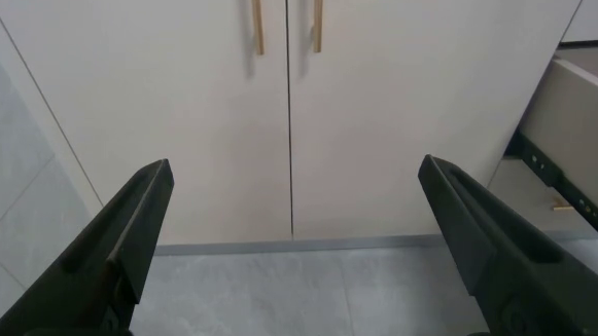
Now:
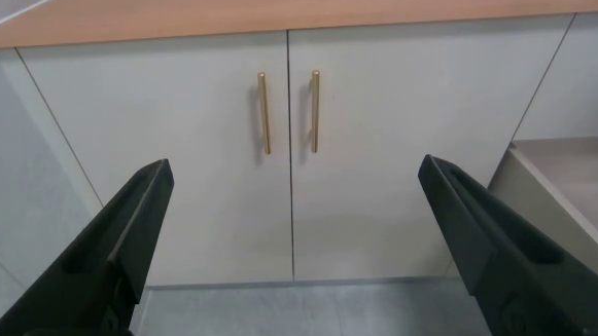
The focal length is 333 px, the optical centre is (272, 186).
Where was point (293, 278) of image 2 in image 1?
[292, 238]
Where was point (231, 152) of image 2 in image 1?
[216, 59]
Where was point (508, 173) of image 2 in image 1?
[553, 86]
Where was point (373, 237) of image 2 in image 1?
[385, 183]
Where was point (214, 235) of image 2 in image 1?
[200, 178]
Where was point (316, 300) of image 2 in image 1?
[319, 266]
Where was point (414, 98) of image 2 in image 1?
out of view
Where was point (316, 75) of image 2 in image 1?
out of view
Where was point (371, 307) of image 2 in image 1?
[381, 273]
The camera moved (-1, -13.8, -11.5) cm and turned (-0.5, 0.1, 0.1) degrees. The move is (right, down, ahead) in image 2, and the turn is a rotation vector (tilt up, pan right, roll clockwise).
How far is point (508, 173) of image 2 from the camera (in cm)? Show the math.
Same point in image 1: (553, 86)
Lens distortion: too large to triangulate
Depth ≈ 62.5 cm
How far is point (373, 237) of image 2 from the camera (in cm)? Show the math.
Same point in image 1: (385, 183)
Lens distortion: small
With the camera's turn undone = (385, 183) rotated by (0.5, -0.1, -0.1) degrees = (384, 180)
Disparity in y = 180 - 237 = -57 px
Pixels from centre = 180 - 186 = -6 px
Depth = (focal length × move down - pixels from centre × move ahead) / disparity = (333 × (-13.8) - (-6) × (-11.5)) / (-57) = (-4595.4 - 69) / (-57) = -4664.4 / (-57) = 81.8 cm
